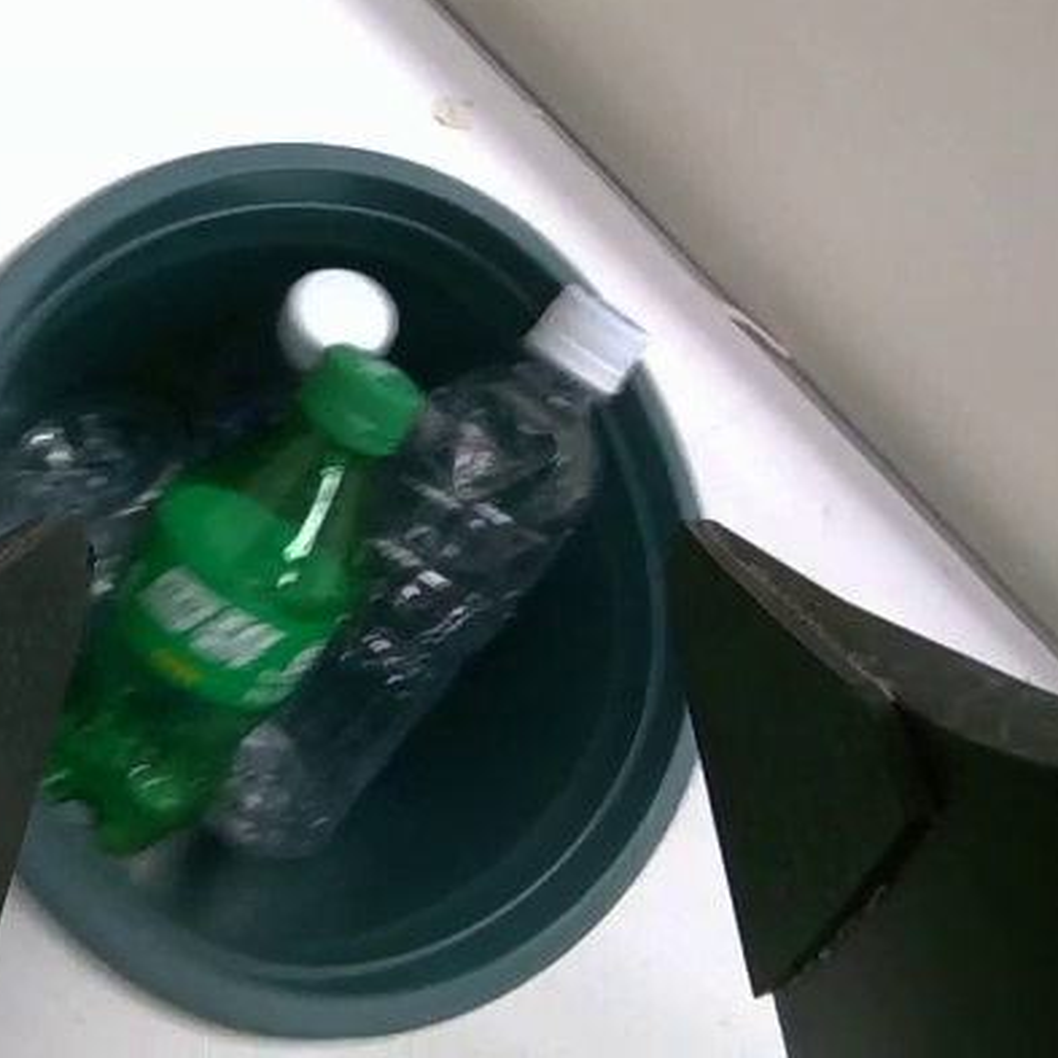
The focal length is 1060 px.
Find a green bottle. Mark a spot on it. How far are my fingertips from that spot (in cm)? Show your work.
Where the fingertips would meet: pixel (372, 541), depth ≈ 14.9 cm
Green bottle: pixel (243, 585), depth ≈ 27.9 cm
Ahead = object depth − fingertip depth = 27.9 − 14.9 = 13.0 cm
Right of the fingertips ≈ -3.9 cm
Down from the fingertips ≈ 2.6 cm
Distance = √(ahead² + right² + down²) = √(13.0² + (-3.9)² + 2.6²) = 13.8 cm
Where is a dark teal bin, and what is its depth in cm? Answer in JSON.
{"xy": [523, 803], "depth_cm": 32.7}
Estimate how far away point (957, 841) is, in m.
0.071
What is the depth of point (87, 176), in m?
0.532
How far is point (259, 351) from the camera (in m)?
0.338
